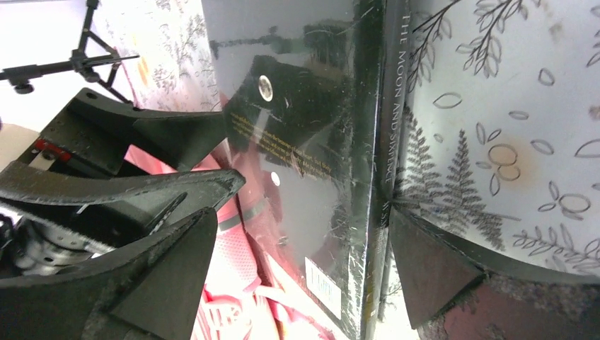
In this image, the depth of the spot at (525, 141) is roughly 0.098 meters.
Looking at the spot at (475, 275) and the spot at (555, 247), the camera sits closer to the spot at (475, 275).
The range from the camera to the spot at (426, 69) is 0.115 meters.
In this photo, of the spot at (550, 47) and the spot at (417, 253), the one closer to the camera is the spot at (550, 47).
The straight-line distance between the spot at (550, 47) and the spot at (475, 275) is 0.067 meters.
